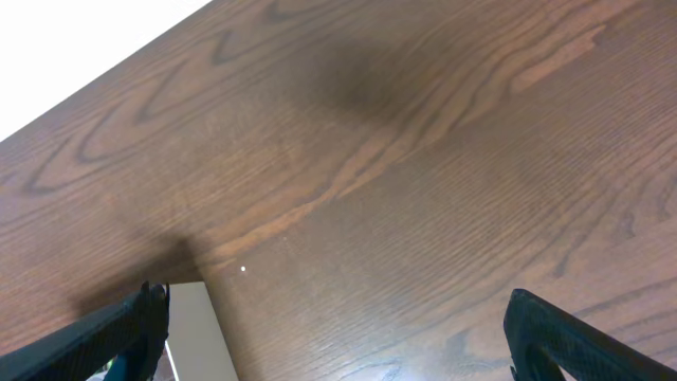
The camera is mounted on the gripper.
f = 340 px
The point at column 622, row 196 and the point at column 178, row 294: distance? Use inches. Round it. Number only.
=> 18
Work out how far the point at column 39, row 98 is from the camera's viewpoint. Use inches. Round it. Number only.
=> 20
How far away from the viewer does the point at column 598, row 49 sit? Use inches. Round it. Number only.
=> 14
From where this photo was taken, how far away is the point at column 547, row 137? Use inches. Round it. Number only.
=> 14
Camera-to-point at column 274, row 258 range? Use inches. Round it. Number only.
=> 15
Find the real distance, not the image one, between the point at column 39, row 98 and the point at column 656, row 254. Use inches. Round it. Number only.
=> 31
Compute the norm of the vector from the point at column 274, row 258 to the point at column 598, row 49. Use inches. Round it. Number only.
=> 17
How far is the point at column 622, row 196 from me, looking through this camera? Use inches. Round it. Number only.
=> 13
